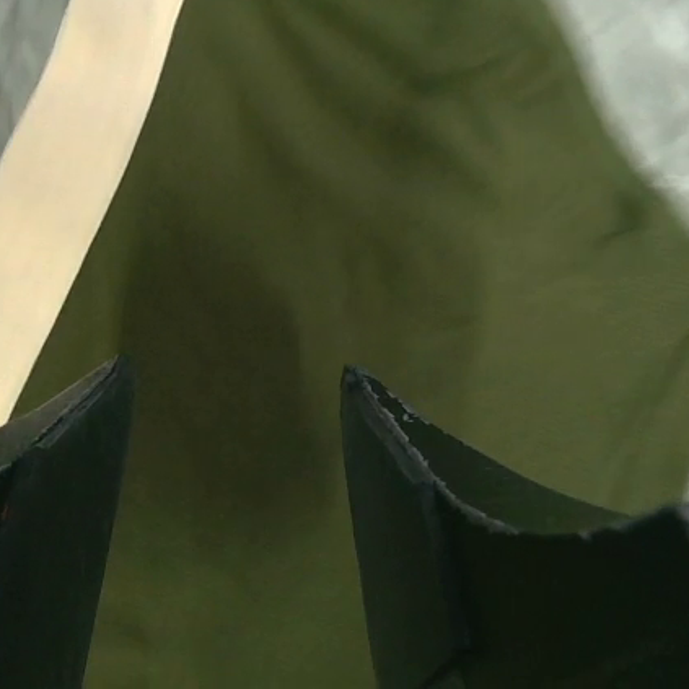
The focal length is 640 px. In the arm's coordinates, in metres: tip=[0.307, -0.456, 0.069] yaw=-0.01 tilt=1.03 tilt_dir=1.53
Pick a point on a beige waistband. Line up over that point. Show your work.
Beige waistband: at (52, 184)
Where the gripper would land: (236, 382)
Error right in the image ≈ -0.059 m
Error up in the image ≈ 0.060 m
Image right, in the arm's axes = (cos(yaw), sin(yaw)) = (cos(-0.01), sin(-0.01)) = (1.000, -0.010)
Image up, in the arm's axes = (-sin(yaw), cos(yaw)) = (0.010, 1.000)
Move = error right * image right + error up * image up = -0.059 * (1.000, -0.010) + 0.060 * (0.010, 1.000) = (-0.058, 0.061) m
New position = tip + move = (0.307, -0.456) + (-0.058, 0.061) = (0.249, -0.395) m
Distance to move = sqrt((-0.058)^2 + 0.061^2) = 0.084 m
Lined up before the move (within 0.02 m)? 0.084 >= 0.02, so no
